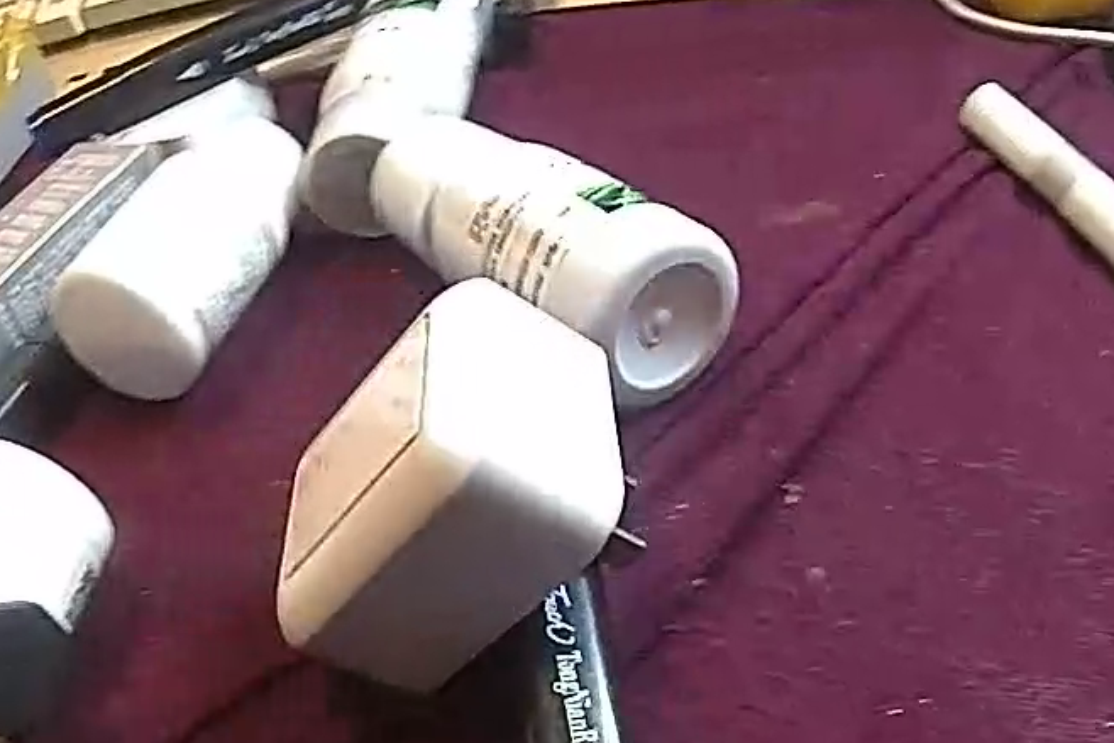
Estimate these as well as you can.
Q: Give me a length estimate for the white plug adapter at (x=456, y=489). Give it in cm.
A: 5.6 centimetres
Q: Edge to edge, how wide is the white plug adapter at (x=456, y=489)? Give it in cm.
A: 3.7 centimetres
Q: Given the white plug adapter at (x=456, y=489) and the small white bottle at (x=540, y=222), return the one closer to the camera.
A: the white plug adapter
